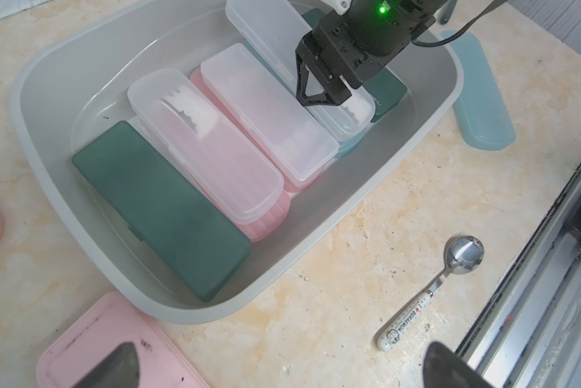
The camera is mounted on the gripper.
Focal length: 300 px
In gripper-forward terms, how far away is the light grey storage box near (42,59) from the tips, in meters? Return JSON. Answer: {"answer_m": 0.255}
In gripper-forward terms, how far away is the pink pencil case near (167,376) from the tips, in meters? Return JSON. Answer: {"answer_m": 0.097}
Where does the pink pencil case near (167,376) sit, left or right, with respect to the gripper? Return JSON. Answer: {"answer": "left"}
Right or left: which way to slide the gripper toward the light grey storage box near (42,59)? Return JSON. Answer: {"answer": "left"}
